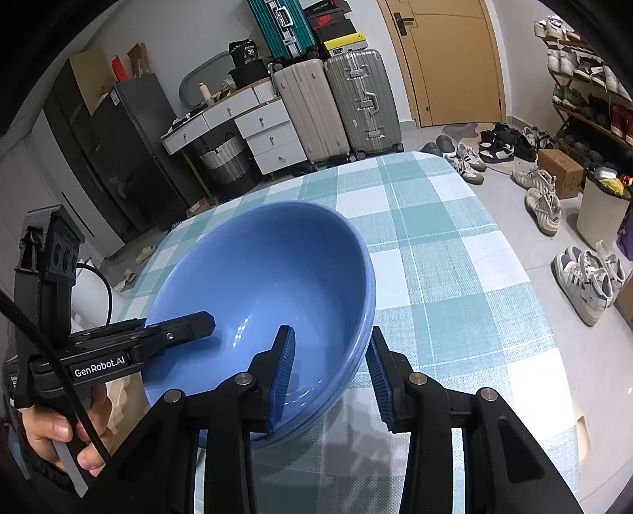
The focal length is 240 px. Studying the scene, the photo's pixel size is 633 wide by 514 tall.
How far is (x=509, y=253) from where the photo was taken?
0.23 metres

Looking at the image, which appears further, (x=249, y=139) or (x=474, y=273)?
(x=249, y=139)

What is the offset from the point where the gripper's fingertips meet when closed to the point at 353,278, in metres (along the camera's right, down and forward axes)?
(0.014, -0.032, 0.023)

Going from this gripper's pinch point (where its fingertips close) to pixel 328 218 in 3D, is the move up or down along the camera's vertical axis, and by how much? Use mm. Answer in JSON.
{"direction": "up", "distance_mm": 74}

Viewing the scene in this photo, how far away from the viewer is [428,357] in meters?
0.19

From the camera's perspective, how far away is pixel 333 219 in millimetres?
165

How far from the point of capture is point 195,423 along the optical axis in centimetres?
6.1

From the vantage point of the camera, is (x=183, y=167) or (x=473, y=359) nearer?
(x=473, y=359)

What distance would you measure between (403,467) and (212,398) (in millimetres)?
162

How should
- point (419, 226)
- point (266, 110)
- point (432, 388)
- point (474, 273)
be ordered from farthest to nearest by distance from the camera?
point (266, 110) > point (419, 226) > point (474, 273) > point (432, 388)

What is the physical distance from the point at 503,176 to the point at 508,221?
46.3 cm

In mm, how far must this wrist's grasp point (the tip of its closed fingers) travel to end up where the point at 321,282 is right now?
69

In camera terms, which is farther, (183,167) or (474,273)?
(183,167)

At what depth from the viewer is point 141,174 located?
1.68m

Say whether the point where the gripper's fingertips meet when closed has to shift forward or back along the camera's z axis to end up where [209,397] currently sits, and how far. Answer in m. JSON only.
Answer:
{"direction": "back", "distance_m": 0.060}

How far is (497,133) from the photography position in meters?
1.23

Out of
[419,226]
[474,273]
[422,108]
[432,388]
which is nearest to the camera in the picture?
[432,388]

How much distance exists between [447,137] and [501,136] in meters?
0.44

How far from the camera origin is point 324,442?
167mm

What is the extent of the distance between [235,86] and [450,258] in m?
1.98

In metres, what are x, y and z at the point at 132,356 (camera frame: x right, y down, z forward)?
(-0.131, 0.057, 0.114)

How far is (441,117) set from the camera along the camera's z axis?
1886 mm

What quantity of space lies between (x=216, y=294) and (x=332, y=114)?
66.86 inches

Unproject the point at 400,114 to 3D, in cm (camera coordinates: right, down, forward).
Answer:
(71.3, -155.1, 192.8)

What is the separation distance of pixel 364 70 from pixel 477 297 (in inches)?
66.00

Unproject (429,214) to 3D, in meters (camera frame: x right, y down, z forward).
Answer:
(0.142, -0.080, 0.311)

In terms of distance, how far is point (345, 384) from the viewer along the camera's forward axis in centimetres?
9.9
